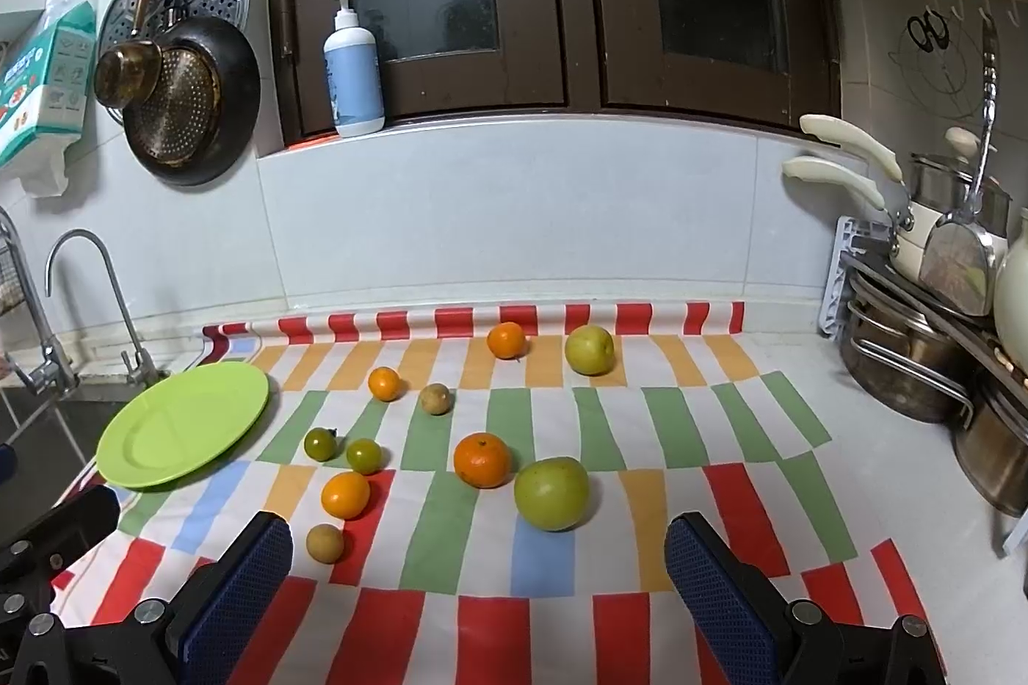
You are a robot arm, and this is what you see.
- Range to the orange?
- Approximately 12.4 inches.
- To grasp the large green fruit, what opening width is needed?
- Best guess: 1.9 inches.
- Camera-to-large green fruit range?
- Approximately 10.6 inches.
- How wide is the orange where the fingers would close on it?
- It measures about 1.7 inches.
- Quick check: how far is the orange at (483, 459) from the large green fruit at (552, 493)?
- roughly 2.5 inches
